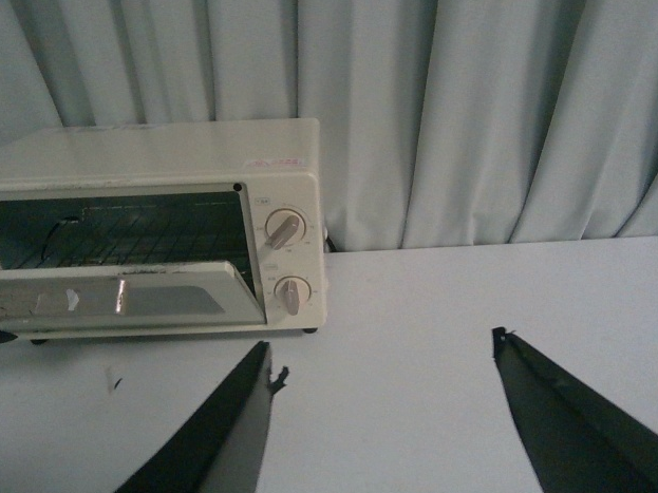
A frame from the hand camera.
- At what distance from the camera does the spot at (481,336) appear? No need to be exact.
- Somewhere near 48 cm.
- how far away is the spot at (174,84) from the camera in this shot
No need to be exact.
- The depth is 50 cm.
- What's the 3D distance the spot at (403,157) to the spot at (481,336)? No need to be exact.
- Just about 25 cm.
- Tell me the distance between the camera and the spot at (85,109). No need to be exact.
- That's 53 cm.
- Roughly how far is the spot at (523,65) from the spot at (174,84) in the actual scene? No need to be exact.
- Roughly 41 cm in a straight line.
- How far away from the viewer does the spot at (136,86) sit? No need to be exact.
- Roughly 51 cm.
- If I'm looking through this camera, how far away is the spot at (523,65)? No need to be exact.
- Roughly 49 cm.
